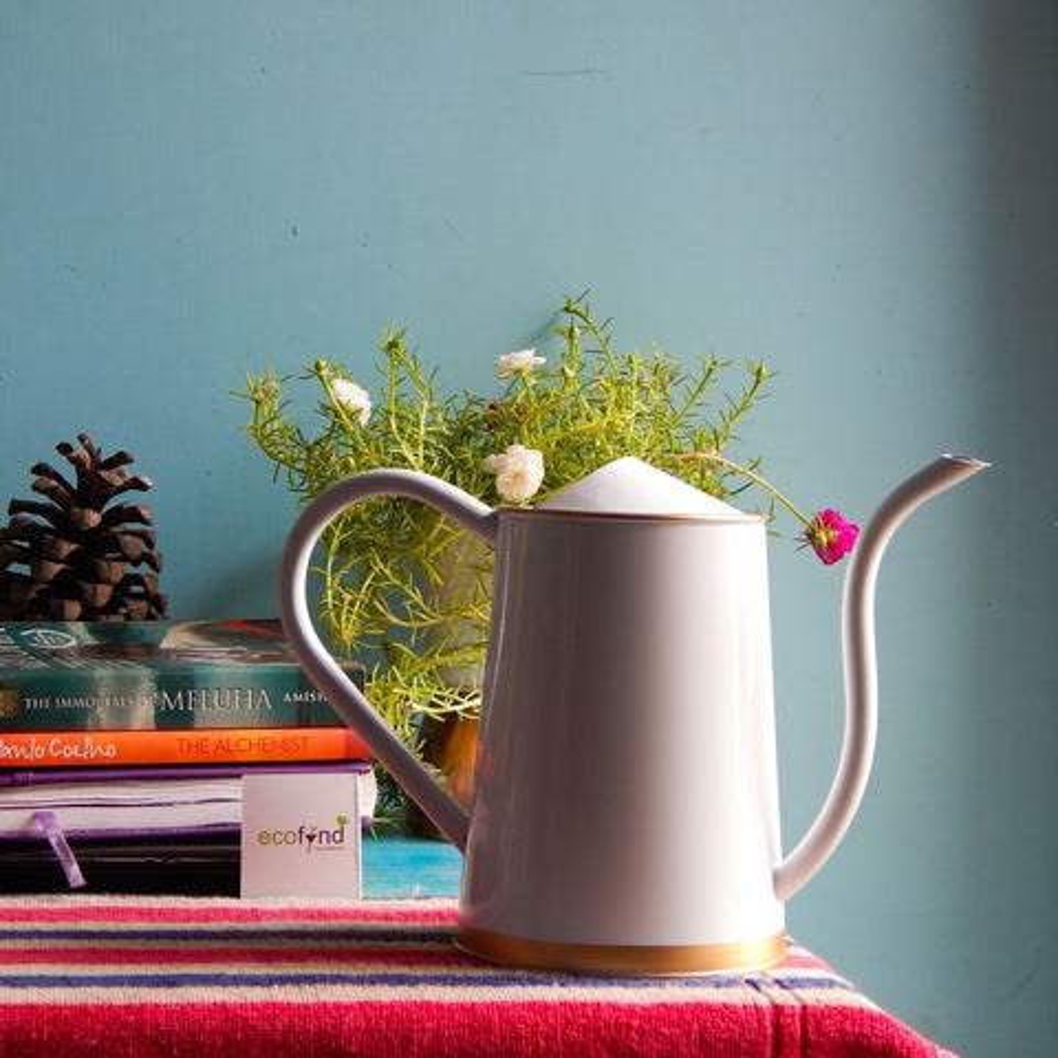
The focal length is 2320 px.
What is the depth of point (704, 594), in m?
1.061
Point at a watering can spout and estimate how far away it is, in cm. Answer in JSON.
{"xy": [862, 668], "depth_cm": 107.9}
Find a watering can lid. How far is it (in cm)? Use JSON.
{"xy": [635, 494], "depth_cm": 108.7}
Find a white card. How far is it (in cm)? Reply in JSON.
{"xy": [300, 836], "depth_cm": 121.8}
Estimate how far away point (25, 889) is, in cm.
121.6
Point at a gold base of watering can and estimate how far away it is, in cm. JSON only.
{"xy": [624, 957], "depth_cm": 104.2}
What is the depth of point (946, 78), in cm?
177.4
